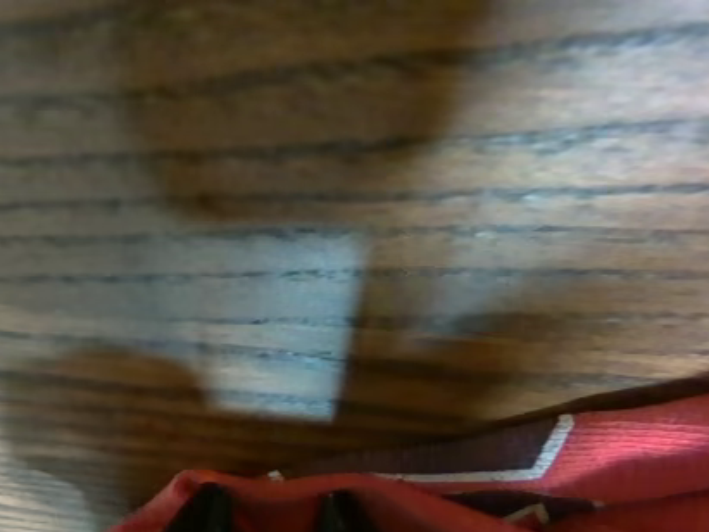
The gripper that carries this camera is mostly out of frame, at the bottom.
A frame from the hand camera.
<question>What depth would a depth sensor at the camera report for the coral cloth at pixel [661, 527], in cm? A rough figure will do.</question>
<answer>8 centimeters</answer>
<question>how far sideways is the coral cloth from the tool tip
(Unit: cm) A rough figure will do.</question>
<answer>right 6 centimeters</answer>
